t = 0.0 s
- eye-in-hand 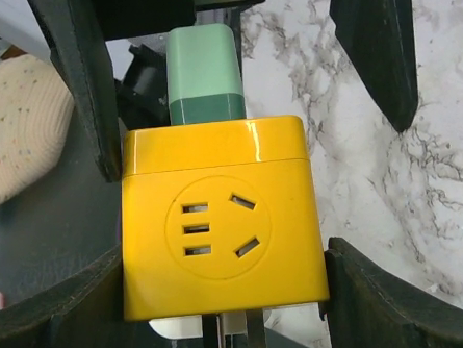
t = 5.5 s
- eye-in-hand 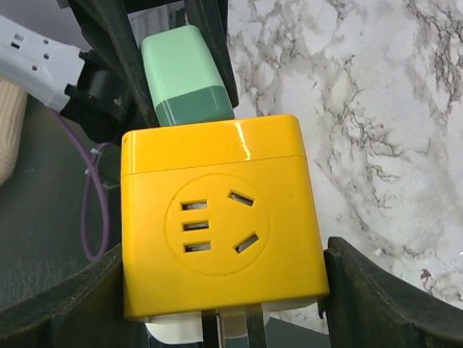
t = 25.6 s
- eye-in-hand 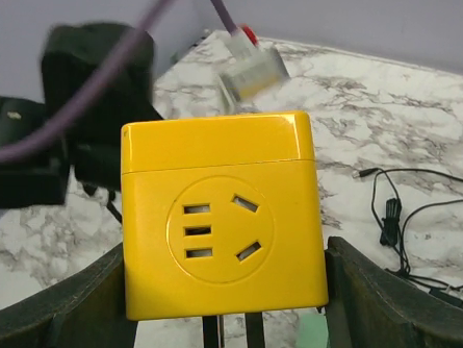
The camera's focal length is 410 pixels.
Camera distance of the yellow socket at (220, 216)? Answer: Its depth is about 11.5 centimeters.
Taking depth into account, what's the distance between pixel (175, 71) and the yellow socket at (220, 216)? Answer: They're about 83.9 centimeters apart.
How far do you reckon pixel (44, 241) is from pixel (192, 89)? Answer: The distance is about 39.5 centimeters.
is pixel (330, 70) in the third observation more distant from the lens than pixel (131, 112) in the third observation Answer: Yes
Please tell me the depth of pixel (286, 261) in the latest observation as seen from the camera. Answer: About 11.2 centimeters.
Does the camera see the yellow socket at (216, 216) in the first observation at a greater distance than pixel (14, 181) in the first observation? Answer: No
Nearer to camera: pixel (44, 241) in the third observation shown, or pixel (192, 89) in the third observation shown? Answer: Should be pixel (44, 241) in the third observation shown.
